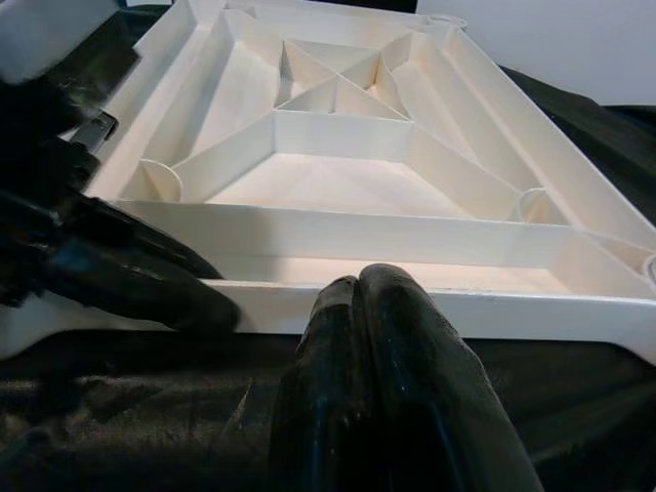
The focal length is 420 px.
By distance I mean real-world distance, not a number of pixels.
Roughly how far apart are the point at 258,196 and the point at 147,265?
0.099 meters

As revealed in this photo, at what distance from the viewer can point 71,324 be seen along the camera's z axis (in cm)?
15.6

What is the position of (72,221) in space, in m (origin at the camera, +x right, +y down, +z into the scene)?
(-0.074, -0.005, 0.119)

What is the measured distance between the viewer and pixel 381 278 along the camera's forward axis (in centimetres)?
7.9

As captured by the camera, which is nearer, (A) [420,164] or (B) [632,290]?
(B) [632,290]

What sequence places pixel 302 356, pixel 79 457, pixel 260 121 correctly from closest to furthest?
pixel 302 356 → pixel 79 457 → pixel 260 121

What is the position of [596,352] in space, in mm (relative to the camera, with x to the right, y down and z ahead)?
(113, 47, 174)

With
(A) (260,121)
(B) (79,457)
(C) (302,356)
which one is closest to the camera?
(C) (302,356)

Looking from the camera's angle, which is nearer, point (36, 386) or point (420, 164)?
point (36, 386)

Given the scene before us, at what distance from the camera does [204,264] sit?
148 mm

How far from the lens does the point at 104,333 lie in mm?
159

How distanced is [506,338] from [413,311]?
0.406ft

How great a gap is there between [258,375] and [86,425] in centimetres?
5.8

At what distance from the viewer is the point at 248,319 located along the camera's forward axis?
156 mm

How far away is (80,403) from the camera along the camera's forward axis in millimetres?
141

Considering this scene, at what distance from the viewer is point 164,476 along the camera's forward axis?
0.128m

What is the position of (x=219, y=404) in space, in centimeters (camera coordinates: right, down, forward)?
(-3.8, 5.8, 14.5)

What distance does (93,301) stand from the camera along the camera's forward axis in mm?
123

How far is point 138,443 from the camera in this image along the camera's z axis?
0.451ft

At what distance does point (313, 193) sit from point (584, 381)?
0.152 metres

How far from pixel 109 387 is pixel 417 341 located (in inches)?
5.08
